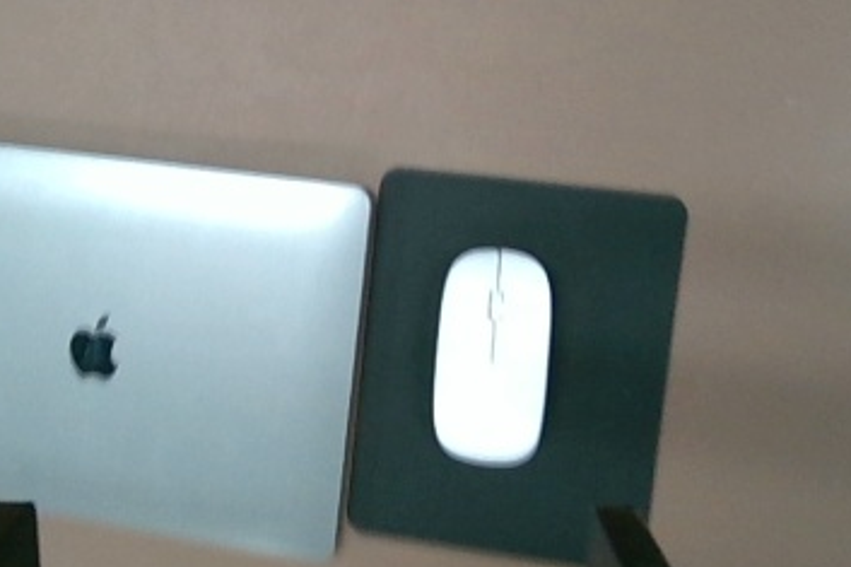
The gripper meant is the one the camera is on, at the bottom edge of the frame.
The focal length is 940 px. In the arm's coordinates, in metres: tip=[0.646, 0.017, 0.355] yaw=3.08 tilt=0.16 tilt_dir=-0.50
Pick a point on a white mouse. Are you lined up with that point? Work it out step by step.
White mouse: pixel (495, 312)
Where the gripper would land: (447, 303)
Offset right in the picture ≈ 0.025 m
Offset up in the picture ≈ -0.005 m
Picture right, in the arm's axes = (cos(yaw), sin(yaw)) = (cos(3.08), sin(3.08)) = (-0.998, 0.062)
Picture up, in the arm's axes = (-sin(yaw), cos(yaw)) = (-0.062, -0.998)
Move = offset right × picture right + offset up × picture up = 0.025 × (-0.998, 0.062) + (-0.005) × (-0.062, -0.998) = (-0.025, 0.007) m
Target = tip + move = (0.646, 0.017) + (-0.025, 0.007) = (0.621, 0.024) m
Length of the move = √((-0.025)² + 0.007²) = 0.026 m
Lined up (within 0.02 m)? 0.026 ≥ 0.02, so no
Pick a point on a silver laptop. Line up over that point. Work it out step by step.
Silver laptop: pixel (114, 341)
Where the gripper would land: (447, 303)
Offset right in the picture ≈ -0.189 m
Offset up in the picture ≈ -0.022 m
Picture right, in the arm's axes = (cos(yaw), sin(yaw)) = (cos(3.08), sin(3.08)) = (-0.998, 0.062)
Picture up, in the arm's axes = (-sin(yaw), cos(yaw)) = (-0.062, -0.998)
Move = offset right × picture right + offset up × picture up = -0.189 × (-0.998, 0.062) + (-0.022) × (-0.062, -0.998) = (0.190, 0.010) m
Target = tip + move = (0.646, 0.017) + (0.190, 0.010) = (0.836, 0.027) m
Length of the move = √(0.190² + 0.010²) = 0.190 m
Already lined up (within 0.02 m)? 0.190 ≥ 0.02, so no
